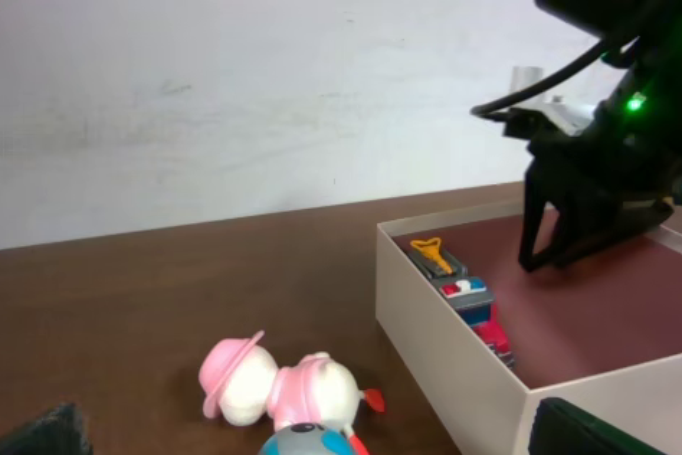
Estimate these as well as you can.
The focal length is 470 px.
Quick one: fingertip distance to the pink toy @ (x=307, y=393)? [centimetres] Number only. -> 19.5
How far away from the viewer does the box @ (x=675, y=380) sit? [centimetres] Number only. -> 23.1
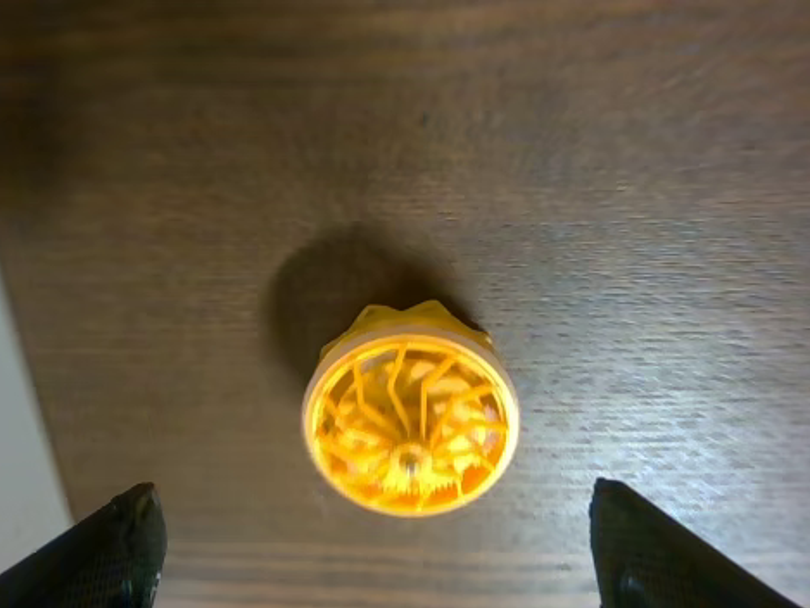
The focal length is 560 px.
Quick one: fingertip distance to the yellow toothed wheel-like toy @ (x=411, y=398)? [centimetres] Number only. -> 4.0
